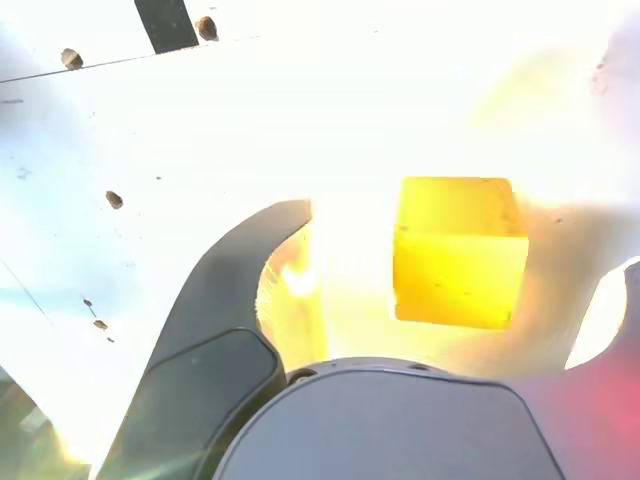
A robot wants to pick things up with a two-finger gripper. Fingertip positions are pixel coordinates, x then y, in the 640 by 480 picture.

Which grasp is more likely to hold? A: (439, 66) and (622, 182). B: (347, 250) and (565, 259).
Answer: B

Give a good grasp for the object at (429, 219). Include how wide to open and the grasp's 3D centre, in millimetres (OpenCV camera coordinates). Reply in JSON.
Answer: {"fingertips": [[368, 230], [541, 238]], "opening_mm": 62, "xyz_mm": [50, -2, 145]}

